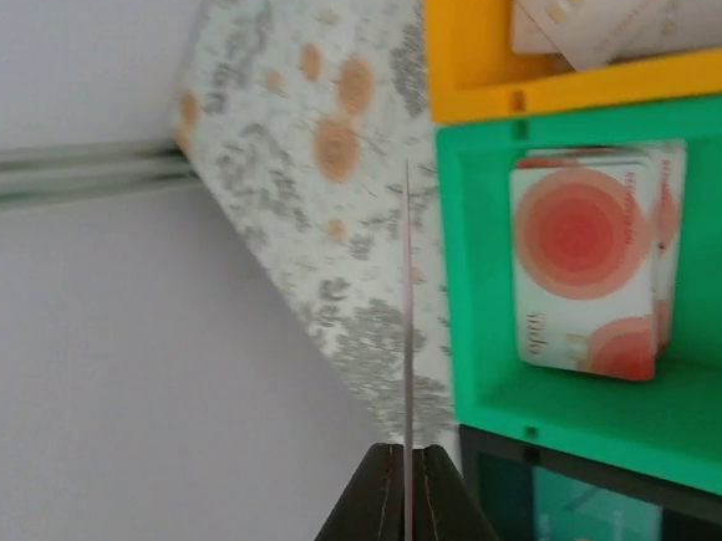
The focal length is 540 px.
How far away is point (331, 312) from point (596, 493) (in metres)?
0.20

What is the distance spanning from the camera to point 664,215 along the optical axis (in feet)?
0.66

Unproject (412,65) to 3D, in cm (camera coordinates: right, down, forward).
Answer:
(2.8, -11.0, 28.8)

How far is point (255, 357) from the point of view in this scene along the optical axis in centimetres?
41.8

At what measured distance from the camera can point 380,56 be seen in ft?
0.99

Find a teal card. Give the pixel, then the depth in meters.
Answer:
(591, 536), 0.254 meters

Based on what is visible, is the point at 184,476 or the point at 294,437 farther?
the point at 294,437

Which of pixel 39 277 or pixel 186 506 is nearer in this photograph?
pixel 186 506

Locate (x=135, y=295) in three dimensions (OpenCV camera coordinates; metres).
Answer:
(-0.162, 0.018, 0.400)

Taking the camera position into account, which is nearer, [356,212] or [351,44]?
[351,44]

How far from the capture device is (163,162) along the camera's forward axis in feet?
1.54

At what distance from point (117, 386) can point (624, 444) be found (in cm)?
30.3

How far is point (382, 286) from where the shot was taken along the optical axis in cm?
34.1

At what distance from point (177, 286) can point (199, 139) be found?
116mm

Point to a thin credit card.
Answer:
(408, 307)

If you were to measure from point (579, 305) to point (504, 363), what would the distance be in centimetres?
4.0

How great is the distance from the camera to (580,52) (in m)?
0.19

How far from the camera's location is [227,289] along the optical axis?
44.4cm

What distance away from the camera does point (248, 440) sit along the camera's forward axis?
1.229ft
